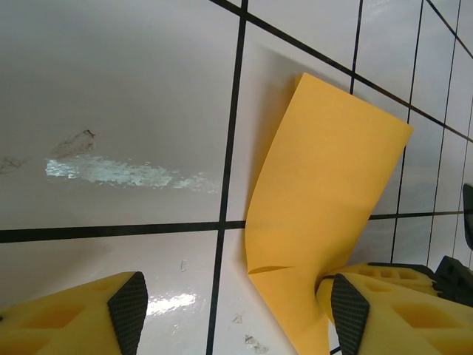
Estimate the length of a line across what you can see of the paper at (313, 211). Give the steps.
True size ≈ 13.7 cm
Endpoints: (274, 315), (356, 98)
Size in pixels = sqrt((356 - 274)^2 + (315 - 98)^2) = 232 px
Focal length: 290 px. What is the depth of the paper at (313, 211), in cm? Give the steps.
Depth = focal length * true size / size in pixels = 290 * 13.7 / 232 = 17.1 cm
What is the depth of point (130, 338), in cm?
8.3
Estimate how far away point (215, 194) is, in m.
0.136
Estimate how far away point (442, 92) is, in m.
0.312
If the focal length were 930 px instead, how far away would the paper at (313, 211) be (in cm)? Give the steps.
Depth = focal length * true size / size in pixels = 930 * 13.7 / 232 = 54.9 cm
